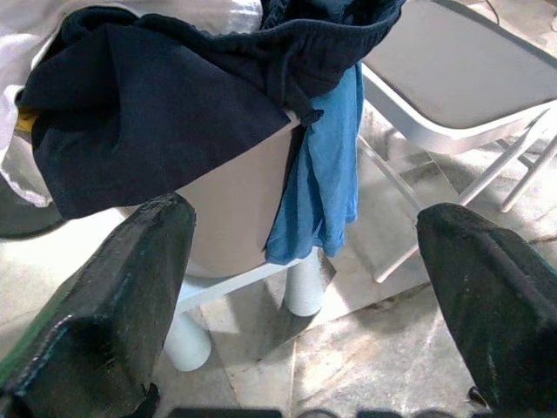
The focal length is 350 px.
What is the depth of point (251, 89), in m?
0.23
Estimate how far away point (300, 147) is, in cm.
32.1
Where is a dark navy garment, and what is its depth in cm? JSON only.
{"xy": [150, 100], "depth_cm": 20.0}
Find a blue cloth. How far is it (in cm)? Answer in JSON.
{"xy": [319, 199], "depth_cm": 35.4}
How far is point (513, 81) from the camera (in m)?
0.55
